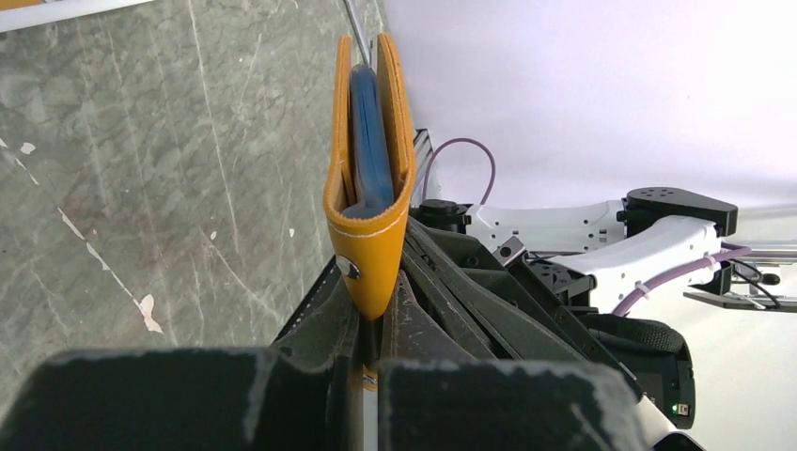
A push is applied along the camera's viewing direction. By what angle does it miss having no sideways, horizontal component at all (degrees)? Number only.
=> 65
